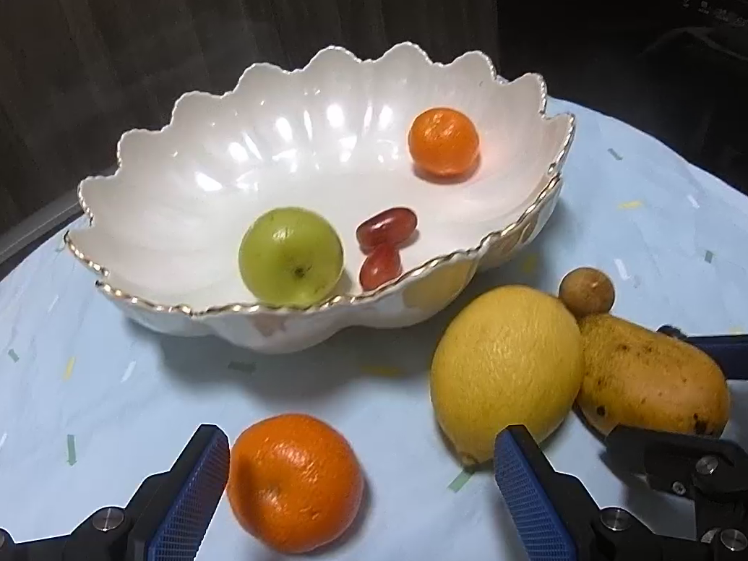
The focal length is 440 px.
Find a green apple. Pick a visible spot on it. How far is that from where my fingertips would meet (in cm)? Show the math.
Where the fingertips would meet: pixel (360, 432), depth ≈ 13.1 cm
Green apple: pixel (290, 255), depth ≈ 18.4 cm
Forward = object depth - fingertip depth = 18.4 - 13.1 = 5.3 cm
Right of the fingertips ≈ -3.0 cm
Down from the fingertips ≈ -6.0 cm
Total distance = √(forward² + right² + down²) = √(5.3² + (-3.0)² + (-6.0)²) = 8.5 cm
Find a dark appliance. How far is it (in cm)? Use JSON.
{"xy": [669, 55], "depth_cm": 41.8}
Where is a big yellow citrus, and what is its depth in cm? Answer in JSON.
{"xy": [503, 372], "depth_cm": 13.1}
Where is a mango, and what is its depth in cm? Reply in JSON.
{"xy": [652, 377], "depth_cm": 13.1}
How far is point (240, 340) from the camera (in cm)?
15.3
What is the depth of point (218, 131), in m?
0.304
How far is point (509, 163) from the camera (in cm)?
23.9
